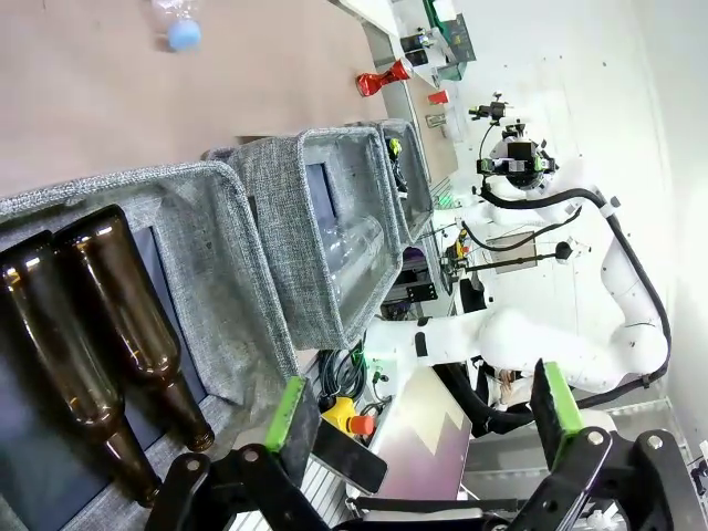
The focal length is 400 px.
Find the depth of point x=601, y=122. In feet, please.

about 9.2 feet

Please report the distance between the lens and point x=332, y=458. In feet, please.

about 1.8 feet

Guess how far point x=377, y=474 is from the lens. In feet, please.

about 1.9 feet

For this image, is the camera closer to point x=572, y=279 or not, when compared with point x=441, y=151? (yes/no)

no

